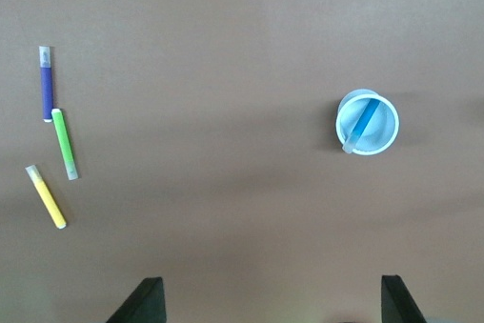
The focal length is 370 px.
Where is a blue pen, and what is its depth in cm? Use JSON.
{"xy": [44, 50], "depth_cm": 62.8}
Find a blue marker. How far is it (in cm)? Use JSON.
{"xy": [349, 146], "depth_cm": 53.6}
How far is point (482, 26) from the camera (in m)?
0.58
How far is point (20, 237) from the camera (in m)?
0.73
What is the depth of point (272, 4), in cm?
59.2
